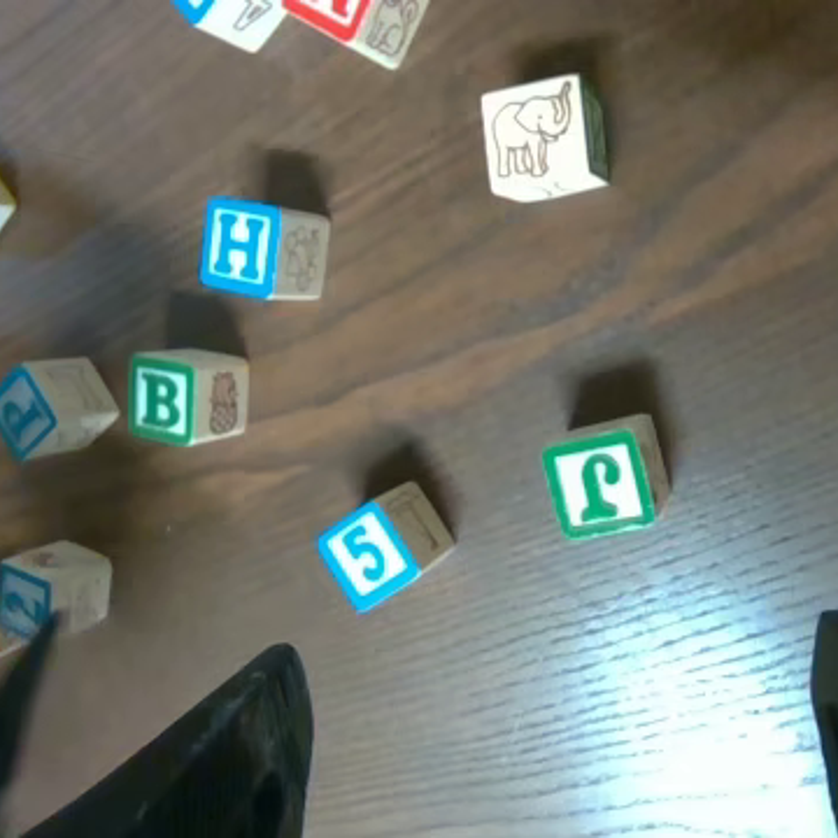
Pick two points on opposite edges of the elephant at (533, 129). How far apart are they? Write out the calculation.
Physical size: about 2.2 cm
Edges: (533, 98), (533, 175)
Apparent size = 175 - 98 = 77 px
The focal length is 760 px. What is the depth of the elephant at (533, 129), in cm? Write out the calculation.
Depth = focal length * physical size / apparent size = 760 * 2.2 / 77 = 21.7 cm
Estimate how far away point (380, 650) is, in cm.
29.6
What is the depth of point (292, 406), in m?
0.292
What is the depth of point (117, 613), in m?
0.336
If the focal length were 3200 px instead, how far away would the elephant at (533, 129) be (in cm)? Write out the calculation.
Depth = focal length * physical size / apparent size = 3200 * 2.2 / 77 = 91.4 cm
